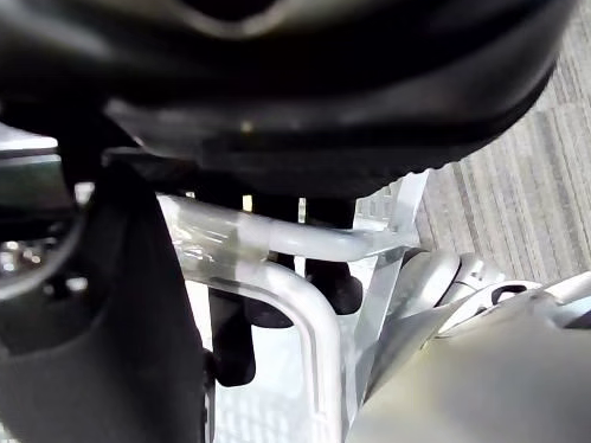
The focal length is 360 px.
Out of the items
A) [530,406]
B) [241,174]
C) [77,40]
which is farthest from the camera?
[530,406]

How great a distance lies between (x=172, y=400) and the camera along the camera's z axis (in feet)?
0.205

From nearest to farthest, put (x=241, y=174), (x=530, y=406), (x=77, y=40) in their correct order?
(x=77, y=40), (x=241, y=174), (x=530, y=406)

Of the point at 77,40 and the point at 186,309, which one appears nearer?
the point at 77,40

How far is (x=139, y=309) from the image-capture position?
5.1 cm

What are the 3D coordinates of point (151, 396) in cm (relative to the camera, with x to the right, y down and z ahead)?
(-2.4, 2.9, 5.7)

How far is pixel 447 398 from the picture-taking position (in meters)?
0.119

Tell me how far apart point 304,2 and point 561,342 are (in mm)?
128

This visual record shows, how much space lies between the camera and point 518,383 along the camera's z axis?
0.110 metres

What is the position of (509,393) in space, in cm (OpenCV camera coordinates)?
(6.7, 5.4, 11.0)

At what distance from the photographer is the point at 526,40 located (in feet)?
0.169

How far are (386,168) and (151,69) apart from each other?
0.041 meters

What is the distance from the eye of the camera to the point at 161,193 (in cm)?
7.9

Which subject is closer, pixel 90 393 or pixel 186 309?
pixel 90 393

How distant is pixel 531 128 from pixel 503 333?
79.4 cm

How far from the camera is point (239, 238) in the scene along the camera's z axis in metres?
0.091

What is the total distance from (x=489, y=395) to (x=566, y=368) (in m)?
0.023

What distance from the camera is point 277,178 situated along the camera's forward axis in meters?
0.066

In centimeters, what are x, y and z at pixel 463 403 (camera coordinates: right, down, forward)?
(5.5, 6.0, 11.5)

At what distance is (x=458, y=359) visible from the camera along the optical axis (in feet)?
0.432

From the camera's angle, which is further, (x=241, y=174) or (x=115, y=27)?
(x=241, y=174)

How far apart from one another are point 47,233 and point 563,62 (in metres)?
0.967

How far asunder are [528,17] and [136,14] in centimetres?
4.8
